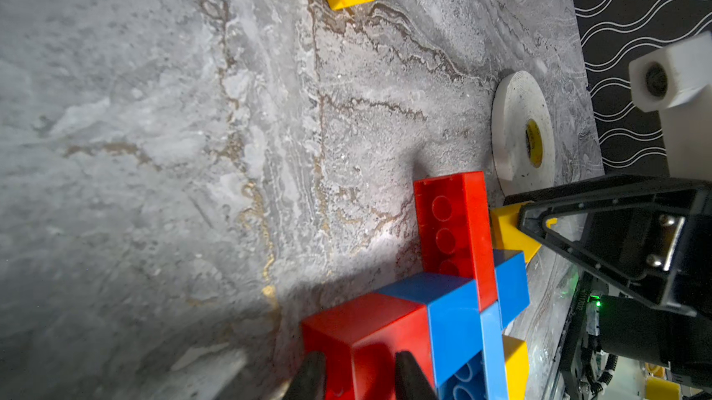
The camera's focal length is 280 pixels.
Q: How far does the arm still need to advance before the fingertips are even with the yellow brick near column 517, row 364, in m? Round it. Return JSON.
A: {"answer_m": 0.04}
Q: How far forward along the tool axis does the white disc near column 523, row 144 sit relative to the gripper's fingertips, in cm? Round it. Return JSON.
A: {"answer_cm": 17}
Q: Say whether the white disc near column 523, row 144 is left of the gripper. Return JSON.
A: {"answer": false}
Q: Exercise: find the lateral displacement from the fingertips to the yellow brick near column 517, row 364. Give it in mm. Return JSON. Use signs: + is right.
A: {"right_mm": 89}
